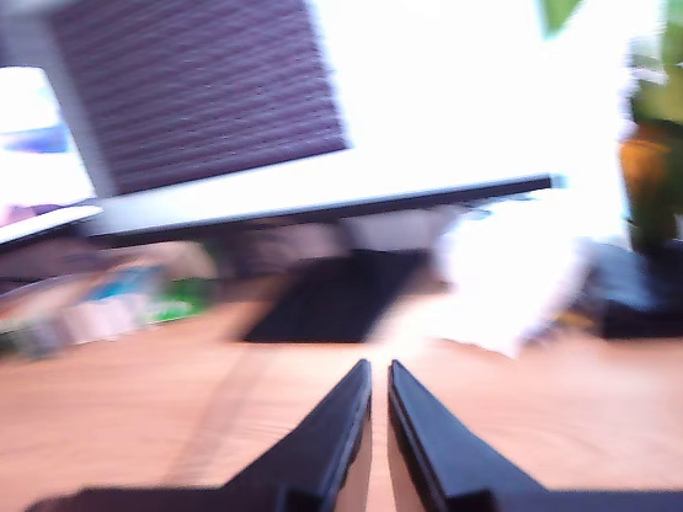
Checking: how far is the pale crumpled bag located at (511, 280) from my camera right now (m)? 0.465 meters
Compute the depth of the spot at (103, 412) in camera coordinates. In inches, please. 22.2 inches
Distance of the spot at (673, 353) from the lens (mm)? 379 millimeters
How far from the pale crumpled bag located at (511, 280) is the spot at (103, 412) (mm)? 410 millimeters
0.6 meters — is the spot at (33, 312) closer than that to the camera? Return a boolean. False
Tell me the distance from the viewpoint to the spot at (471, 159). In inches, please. 17.0 inches
